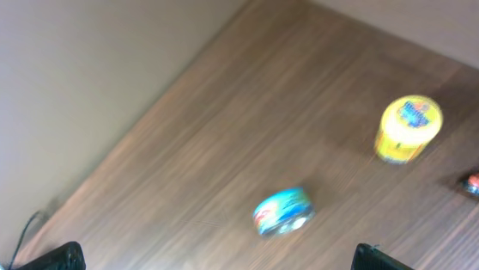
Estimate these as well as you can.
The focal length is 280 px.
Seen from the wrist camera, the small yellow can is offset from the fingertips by 21.4 centimeters right.
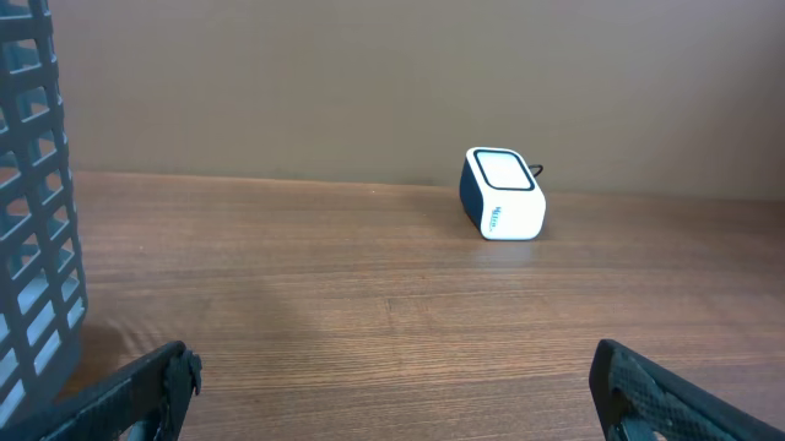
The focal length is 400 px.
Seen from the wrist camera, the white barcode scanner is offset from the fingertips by 14.0 centimeters right.
